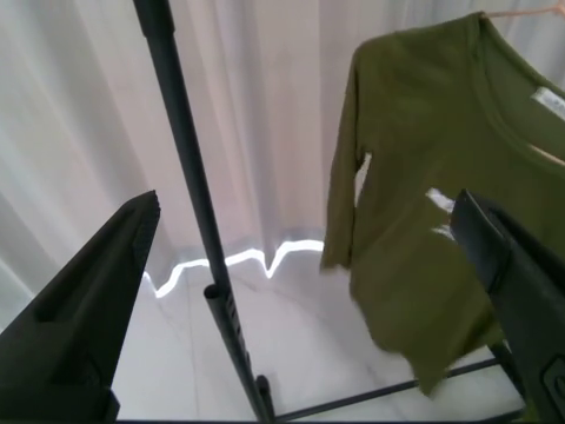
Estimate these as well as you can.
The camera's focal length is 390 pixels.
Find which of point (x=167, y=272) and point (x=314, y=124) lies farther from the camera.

Point (x=167, y=272).

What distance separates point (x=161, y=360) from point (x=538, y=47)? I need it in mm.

1469 millimetres.

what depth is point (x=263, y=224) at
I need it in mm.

1287 millimetres.

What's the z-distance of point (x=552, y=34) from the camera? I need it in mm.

1093 millimetres.

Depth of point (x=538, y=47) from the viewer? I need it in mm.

1123 millimetres.

